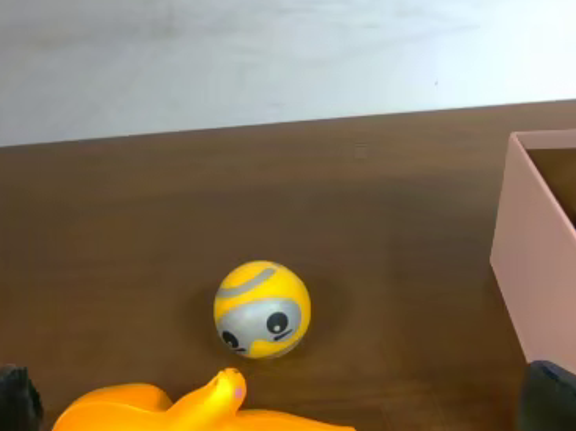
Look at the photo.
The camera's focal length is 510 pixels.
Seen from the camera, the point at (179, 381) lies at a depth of 309 millimetres.
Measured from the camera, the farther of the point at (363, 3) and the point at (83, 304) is the point at (363, 3).
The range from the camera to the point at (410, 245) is 398 millimetres.
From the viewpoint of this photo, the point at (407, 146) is 537 millimetres away.
